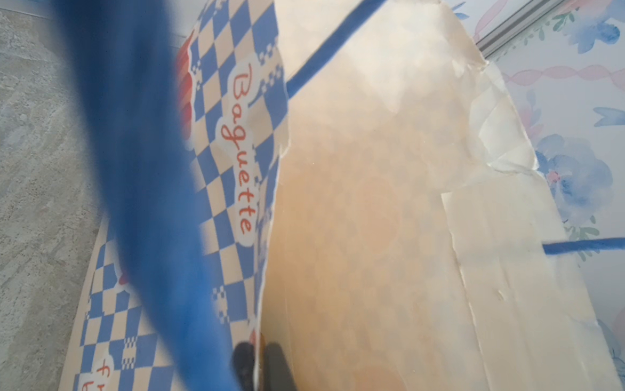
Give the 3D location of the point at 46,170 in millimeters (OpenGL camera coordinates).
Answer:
(-245, 21, -296)

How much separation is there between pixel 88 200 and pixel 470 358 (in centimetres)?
31.7

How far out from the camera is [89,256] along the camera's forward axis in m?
0.297

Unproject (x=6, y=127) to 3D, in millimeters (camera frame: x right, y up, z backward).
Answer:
(-280, 57, -285)

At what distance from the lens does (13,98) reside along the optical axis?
0.297 metres

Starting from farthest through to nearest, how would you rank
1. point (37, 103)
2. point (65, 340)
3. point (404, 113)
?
1. point (37, 103)
2. point (65, 340)
3. point (404, 113)

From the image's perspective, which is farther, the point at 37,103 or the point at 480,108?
the point at 37,103

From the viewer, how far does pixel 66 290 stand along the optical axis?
0.279m

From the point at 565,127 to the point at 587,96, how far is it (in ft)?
0.199

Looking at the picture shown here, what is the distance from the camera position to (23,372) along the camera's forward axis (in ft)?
0.804

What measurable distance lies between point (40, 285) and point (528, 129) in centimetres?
84.9

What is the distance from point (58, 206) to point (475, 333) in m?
0.328

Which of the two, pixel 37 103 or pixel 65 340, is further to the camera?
pixel 37 103

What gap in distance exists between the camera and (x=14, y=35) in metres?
0.317

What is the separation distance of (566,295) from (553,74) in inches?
27.02

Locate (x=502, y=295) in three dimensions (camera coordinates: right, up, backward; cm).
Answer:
(10.0, -4.8, -21.6)

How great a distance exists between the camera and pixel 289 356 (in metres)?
0.273

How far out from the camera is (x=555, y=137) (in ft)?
2.462

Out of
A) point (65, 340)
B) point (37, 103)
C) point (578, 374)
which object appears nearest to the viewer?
point (578, 374)

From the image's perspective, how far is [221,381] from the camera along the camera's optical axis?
0.080 meters

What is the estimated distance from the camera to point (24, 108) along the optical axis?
301 mm

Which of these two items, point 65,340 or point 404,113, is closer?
point 404,113
